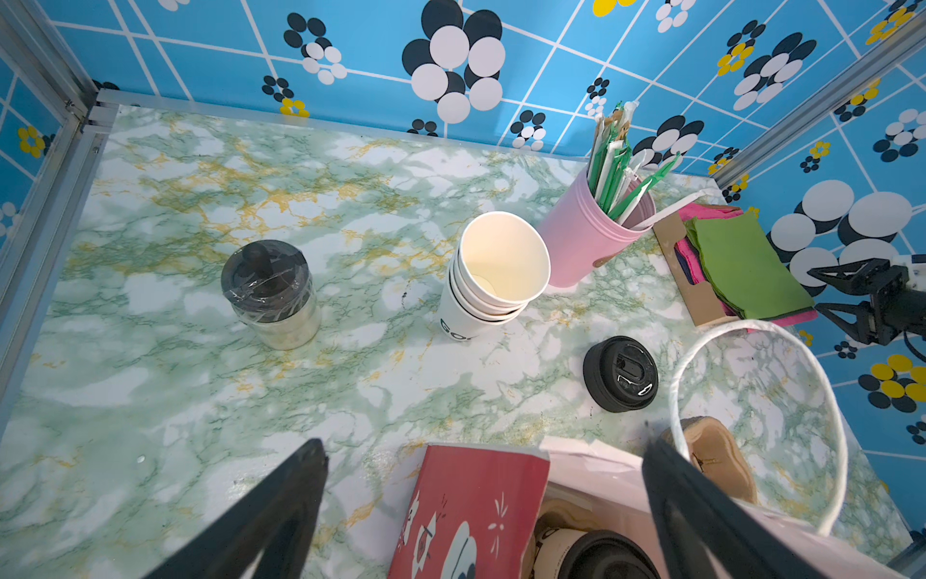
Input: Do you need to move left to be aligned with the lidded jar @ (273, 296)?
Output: Yes
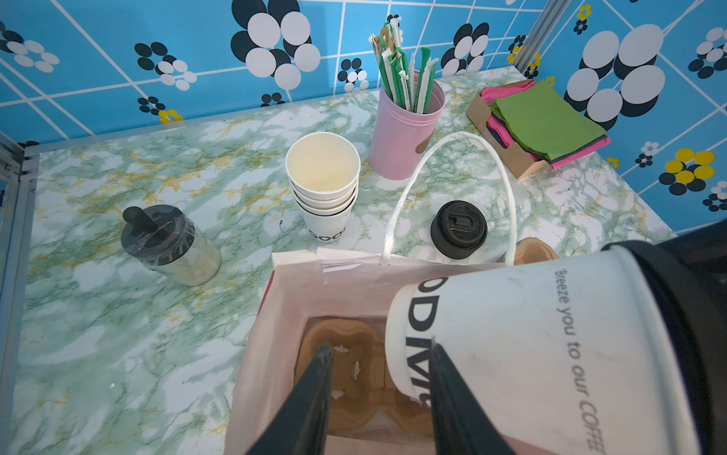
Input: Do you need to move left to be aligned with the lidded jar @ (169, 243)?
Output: Yes
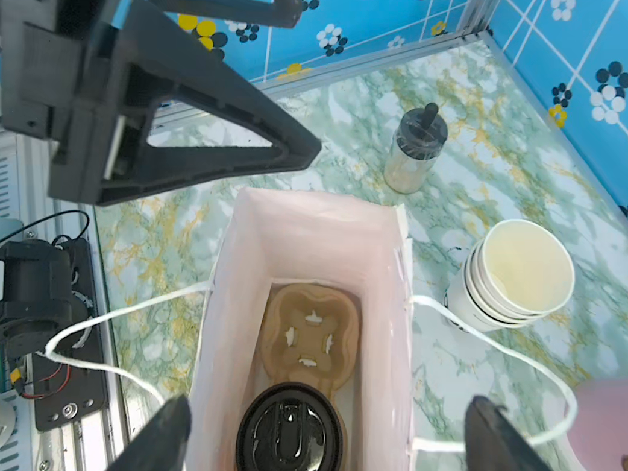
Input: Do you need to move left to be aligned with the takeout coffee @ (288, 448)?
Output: Yes
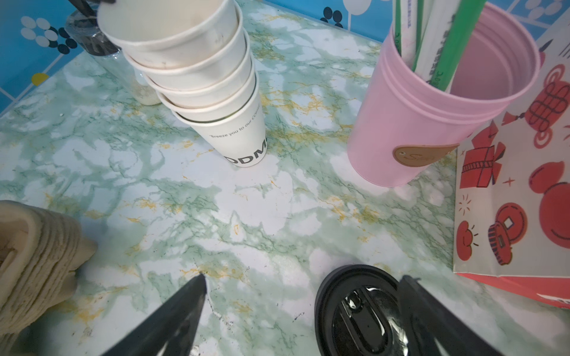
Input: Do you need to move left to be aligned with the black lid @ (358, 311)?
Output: No
